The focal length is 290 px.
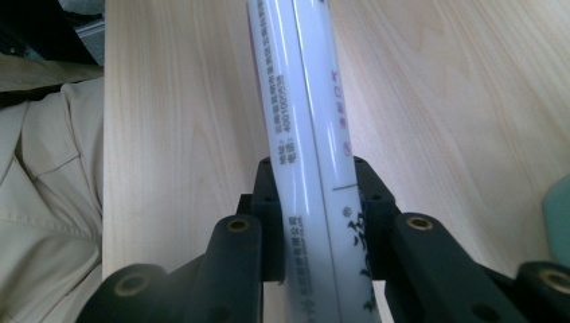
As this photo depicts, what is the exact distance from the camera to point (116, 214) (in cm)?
19.1

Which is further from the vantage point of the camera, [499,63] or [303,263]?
[499,63]

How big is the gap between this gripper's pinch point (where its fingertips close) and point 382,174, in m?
0.084

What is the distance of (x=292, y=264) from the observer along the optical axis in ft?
0.243

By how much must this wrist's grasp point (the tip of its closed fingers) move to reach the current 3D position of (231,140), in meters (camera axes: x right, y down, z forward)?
(-0.045, -0.021, 0.088)

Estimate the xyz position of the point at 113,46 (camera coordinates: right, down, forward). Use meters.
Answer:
(-0.144, -0.097, 0.245)

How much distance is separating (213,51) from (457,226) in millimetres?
208

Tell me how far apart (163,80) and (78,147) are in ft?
0.463

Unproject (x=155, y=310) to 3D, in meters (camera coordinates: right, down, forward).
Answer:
(-0.023, 0.027, 0.053)

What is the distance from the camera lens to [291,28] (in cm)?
7.2

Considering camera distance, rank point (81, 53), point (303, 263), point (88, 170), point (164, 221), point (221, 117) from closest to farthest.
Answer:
1. point (303, 263)
2. point (164, 221)
3. point (221, 117)
4. point (88, 170)
5. point (81, 53)

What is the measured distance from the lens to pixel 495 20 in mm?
208

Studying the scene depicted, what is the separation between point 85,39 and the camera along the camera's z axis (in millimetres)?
1100

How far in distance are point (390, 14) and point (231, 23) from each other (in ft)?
0.412

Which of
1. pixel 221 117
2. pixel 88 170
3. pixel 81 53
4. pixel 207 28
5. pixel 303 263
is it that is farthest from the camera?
pixel 81 53

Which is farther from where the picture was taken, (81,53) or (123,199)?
(81,53)

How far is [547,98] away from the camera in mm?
182

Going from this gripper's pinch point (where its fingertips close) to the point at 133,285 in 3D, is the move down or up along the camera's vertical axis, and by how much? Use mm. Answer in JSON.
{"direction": "down", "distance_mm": 18}

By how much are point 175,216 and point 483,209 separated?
0.183m

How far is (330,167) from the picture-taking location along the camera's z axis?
0.230ft

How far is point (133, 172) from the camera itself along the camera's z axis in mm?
200

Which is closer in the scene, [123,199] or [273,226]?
[273,226]

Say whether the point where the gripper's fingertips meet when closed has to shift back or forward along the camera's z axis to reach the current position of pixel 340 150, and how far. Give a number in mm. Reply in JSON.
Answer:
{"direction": "back", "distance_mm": 42}

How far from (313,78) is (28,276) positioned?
324mm

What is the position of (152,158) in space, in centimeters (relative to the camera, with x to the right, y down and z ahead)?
(-9.2, -0.2, 20.3)

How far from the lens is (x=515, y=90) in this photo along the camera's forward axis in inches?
7.34
